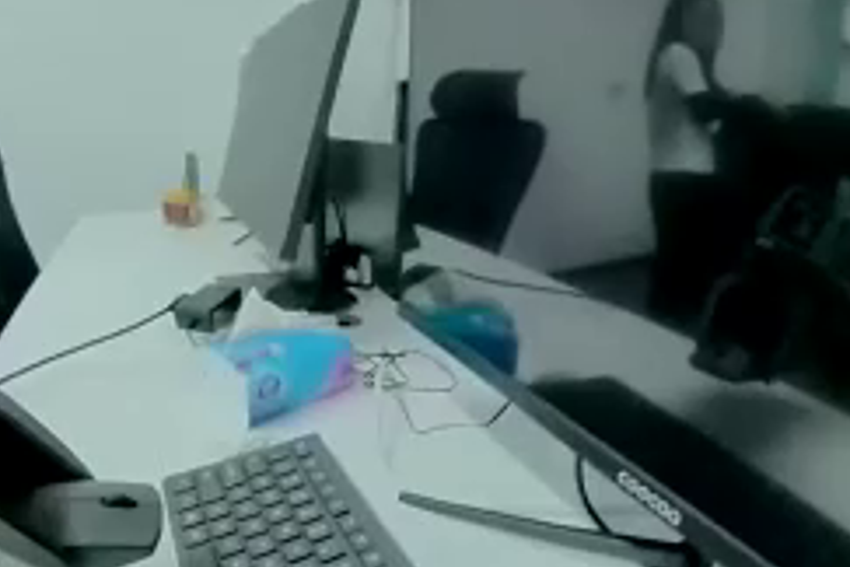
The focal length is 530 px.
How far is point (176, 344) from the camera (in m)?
0.642
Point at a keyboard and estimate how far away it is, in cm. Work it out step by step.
Location: (271, 530)
Endpoints: (180, 563), (364, 509)
Apparent size = √((364 − 180)² + (563 − 509)²) = 192 px
Physical size ≈ 12.9 cm
Distance = focal length × physical size ÷ apparent size = 530 × 12.9 ÷ 192 = 35.6 cm
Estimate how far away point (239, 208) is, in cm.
79.8
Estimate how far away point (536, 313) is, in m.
0.325
